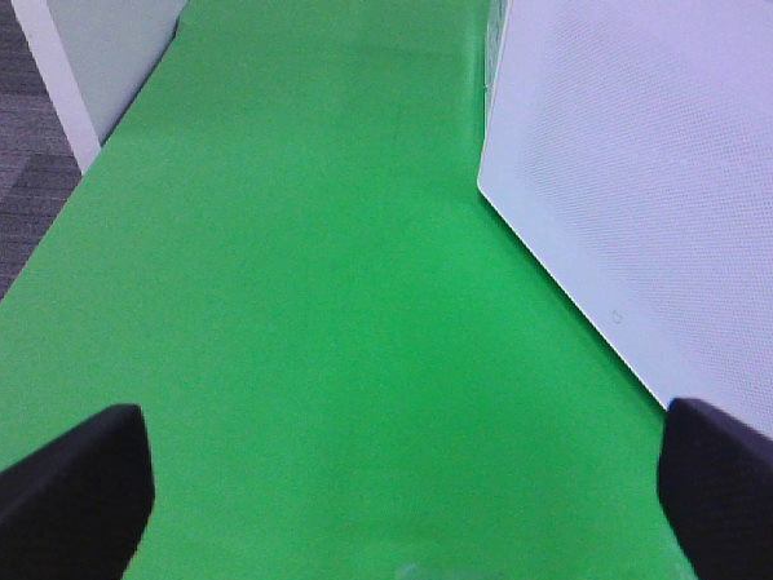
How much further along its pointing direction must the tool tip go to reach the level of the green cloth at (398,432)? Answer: The green cloth at (398,432) is 246 millimeters ahead.
